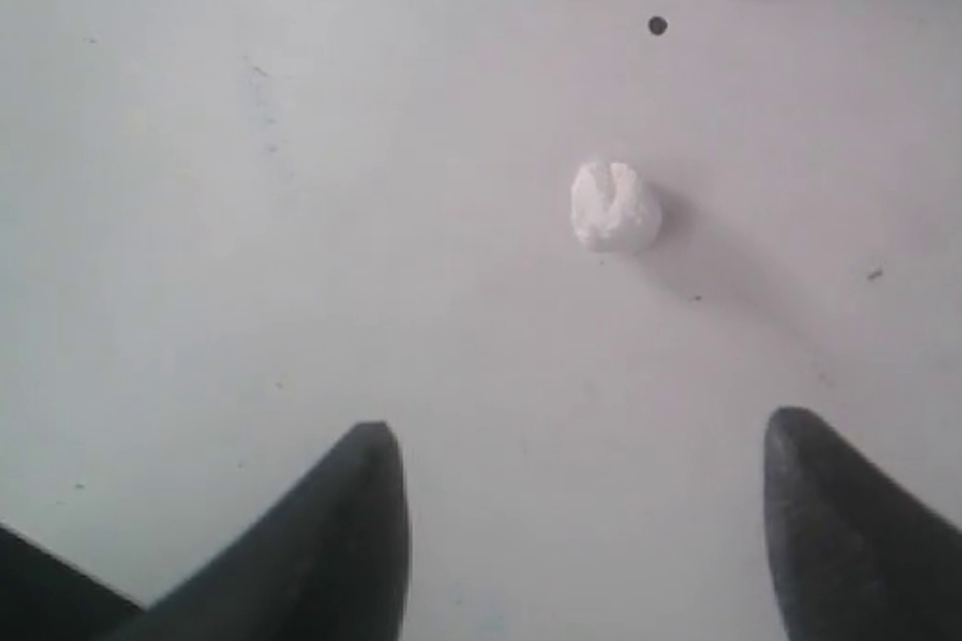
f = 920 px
<question>Approach-axis distance from fingertips to the white crumb located at [614, 205], please.</question>
<answer>About 9.1 cm</answer>
<question>Relative to the gripper's current aim, how far over and up or down is the white crumb located at [614, 205]?</question>
<answer>Right 1.0 cm, then up 1.1 cm</answer>
